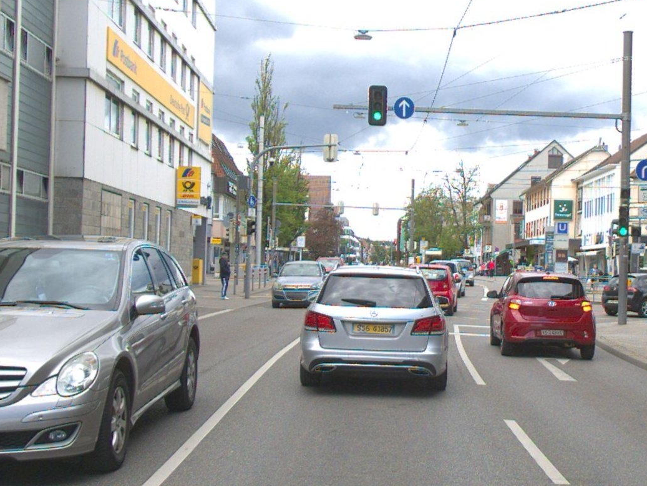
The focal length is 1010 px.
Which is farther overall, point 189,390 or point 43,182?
point 43,182

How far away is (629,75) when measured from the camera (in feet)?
89.9

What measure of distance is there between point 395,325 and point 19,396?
5.11 meters

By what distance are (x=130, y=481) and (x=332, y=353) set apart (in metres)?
4.53

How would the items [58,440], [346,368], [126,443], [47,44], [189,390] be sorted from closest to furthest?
[58,440]
[126,443]
[189,390]
[346,368]
[47,44]

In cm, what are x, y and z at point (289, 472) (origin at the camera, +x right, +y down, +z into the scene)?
(-24, 160, 742)

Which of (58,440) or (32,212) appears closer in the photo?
(58,440)

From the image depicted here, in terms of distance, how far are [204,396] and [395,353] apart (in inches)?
84.9

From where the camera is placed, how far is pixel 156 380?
338 inches

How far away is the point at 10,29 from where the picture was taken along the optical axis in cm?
2749

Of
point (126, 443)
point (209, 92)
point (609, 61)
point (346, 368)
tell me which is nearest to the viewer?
point (126, 443)

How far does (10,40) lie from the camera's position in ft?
89.9

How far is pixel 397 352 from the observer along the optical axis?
11.3 meters

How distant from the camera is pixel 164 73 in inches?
1657

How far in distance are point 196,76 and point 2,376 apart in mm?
43486

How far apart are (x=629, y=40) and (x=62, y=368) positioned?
23445mm

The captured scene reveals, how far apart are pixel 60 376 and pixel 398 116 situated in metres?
21.2

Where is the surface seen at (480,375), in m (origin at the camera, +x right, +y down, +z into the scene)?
(2.25, 1.80, 14.23)

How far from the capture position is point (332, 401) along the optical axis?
11.2 meters

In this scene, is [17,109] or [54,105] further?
[54,105]

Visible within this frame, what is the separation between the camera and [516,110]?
27.3m

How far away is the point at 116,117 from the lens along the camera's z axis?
35515 mm

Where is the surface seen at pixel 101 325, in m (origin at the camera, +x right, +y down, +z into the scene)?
(-1.69, 0.60, 7.88)
